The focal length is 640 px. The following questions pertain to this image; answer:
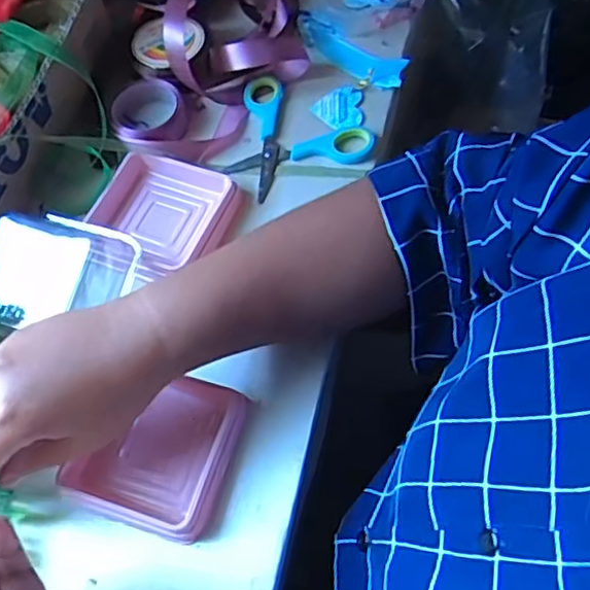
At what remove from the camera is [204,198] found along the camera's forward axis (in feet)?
1.566

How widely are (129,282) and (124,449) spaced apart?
114 mm

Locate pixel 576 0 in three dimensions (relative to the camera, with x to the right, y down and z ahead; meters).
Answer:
(0.431, -0.452, 0.989)

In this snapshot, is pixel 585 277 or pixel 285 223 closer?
pixel 585 277

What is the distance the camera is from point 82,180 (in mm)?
492

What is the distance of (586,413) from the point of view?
27.5cm

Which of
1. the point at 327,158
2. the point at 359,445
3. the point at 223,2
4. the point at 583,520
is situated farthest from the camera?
the point at 359,445

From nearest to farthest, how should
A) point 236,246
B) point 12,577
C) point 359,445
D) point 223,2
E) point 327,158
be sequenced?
1. point 12,577
2. point 236,246
3. point 327,158
4. point 223,2
5. point 359,445

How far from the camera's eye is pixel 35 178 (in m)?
0.482

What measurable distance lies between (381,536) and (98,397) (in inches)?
6.63

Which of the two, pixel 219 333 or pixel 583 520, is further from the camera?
pixel 219 333

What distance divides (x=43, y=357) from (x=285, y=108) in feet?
0.947

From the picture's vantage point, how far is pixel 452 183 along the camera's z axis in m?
0.389

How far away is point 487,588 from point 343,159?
0.311m

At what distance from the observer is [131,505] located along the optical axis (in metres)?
0.380

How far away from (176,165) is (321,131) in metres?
0.116

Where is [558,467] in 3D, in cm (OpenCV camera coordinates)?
(11.5, 7.5, 28.0)

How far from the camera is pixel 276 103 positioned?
510 millimetres

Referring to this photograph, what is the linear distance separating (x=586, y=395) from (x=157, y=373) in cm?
20.7

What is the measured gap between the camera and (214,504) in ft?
1.231

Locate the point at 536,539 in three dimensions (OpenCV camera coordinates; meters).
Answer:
(0.103, 0.104, 0.275)

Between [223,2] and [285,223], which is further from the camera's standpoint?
[223,2]

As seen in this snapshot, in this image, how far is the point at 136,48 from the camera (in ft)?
1.729
